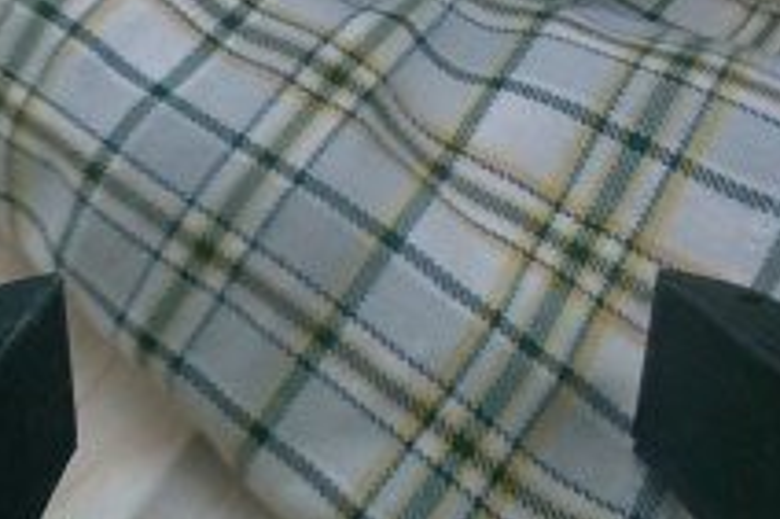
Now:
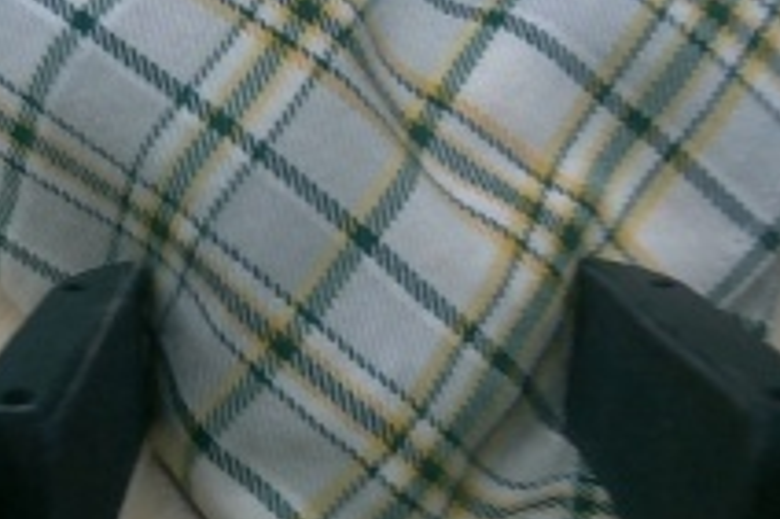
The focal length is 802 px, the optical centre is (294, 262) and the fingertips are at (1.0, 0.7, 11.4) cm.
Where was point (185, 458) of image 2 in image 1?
[241, 452]
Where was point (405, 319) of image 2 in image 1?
[433, 308]
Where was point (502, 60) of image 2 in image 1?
[505, 112]
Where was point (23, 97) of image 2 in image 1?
[103, 141]
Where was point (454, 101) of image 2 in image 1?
[467, 146]
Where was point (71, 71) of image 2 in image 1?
[148, 124]
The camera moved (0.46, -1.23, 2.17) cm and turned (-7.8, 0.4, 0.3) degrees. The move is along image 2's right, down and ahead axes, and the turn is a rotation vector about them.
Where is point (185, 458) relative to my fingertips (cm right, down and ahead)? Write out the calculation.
In image 1: (241, 452)
Lens distortion: small
Corrected for the turn = (241, 452) rotated by (7.8, -0.4, -0.3) degrees = (237, 340)
Disparity in y = 340 − 458 = -118 px
Pixels from centre = 340 − 262 = 78 px
Depth = (focal length × move down − pixels from centre × move ahead) / disparity = (802 × (-1.23) − 78 × 2.17) / (-118) = (-986.46 − 169.26) / (-118) = -1155.72 / (-118) = 9.8 cm
Right of the camera = (x − centre x) × depth / focal length = (185 − 294) × 9.8 / 802 = -1.3 cm
Down from the camera = (y − centre y) × depth / focal length = (458 − 262) × 9.8 / 802 = 2.4 cm
From the fingertips = (right, down, depth) − fingertips = (-1.3, 2.4, 9.8) − (1.0, 0.7, 11.4) = (-2.3, 1.7, -1.6) cm
Between the fingers? maybe
